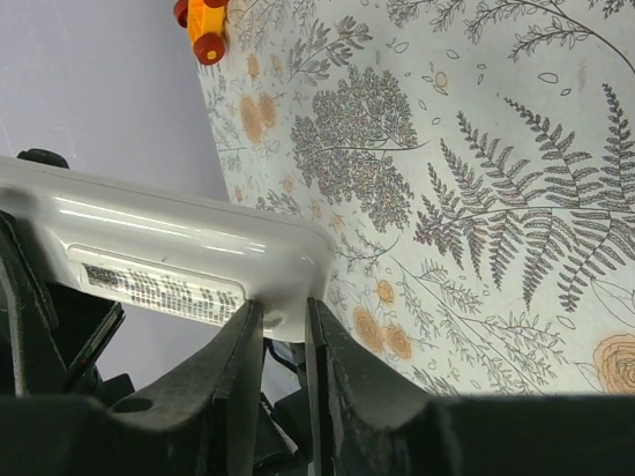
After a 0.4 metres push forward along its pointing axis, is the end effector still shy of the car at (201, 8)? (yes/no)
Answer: no
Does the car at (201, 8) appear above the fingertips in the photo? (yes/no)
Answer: yes
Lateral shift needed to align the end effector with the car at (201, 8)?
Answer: left 2.8 inches
